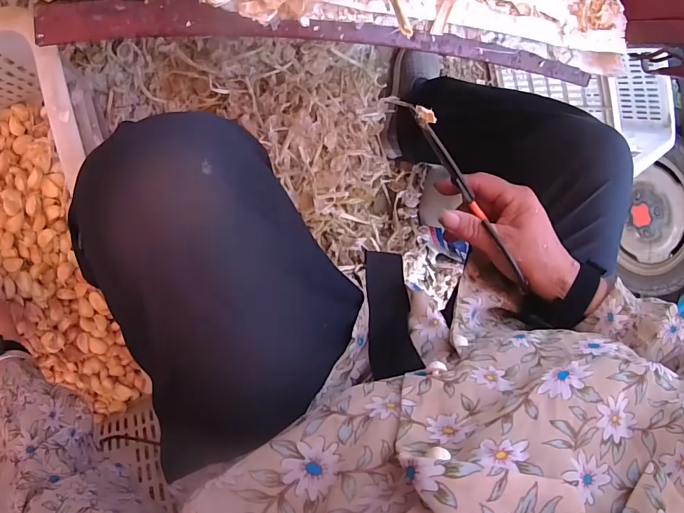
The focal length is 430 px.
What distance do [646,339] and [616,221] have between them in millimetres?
162

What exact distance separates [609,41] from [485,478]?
1.349ft

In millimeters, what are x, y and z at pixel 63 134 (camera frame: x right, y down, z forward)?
(-181, -79, 232)

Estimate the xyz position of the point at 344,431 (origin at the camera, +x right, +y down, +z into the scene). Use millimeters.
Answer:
(3, 82, 191)

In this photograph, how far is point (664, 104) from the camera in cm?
82.7

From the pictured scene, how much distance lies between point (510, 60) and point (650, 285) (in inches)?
42.40

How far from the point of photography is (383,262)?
0.346m

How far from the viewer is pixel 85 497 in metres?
0.226

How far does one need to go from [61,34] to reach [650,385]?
0.368 meters

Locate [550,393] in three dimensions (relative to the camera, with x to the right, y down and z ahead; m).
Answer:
(0.099, 0.064, 0.177)

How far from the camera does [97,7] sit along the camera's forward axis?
17.9 centimetres

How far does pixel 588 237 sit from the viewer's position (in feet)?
1.252

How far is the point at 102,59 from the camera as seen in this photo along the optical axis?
0.444 metres

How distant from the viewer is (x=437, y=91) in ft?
2.092

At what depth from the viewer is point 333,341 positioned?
272mm

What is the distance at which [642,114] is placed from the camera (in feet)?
2.934
